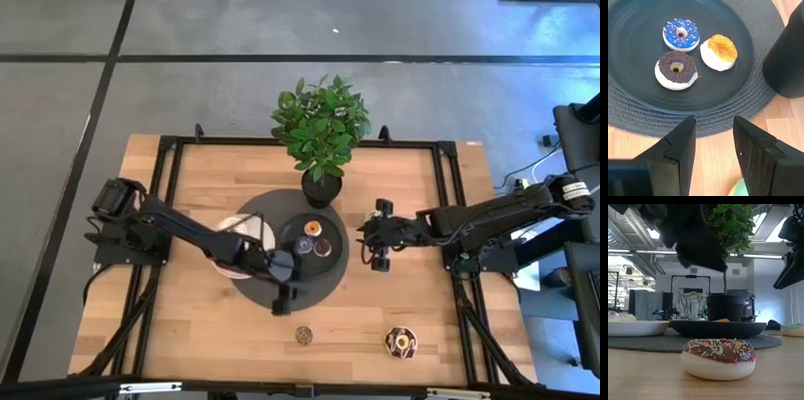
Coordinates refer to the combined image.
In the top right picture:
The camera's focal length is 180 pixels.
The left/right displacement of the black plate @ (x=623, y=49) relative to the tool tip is 11 centimetres to the left.
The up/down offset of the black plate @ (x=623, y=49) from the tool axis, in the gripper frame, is 4 centimetres up.
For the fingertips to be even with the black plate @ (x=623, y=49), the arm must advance 13 centimetres.
